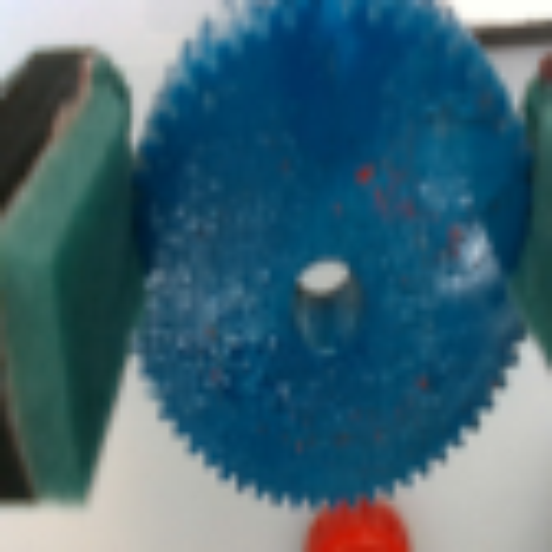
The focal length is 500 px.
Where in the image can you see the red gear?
(358, 529)

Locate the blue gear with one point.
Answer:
(305,299)

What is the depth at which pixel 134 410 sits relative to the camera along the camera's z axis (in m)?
0.320
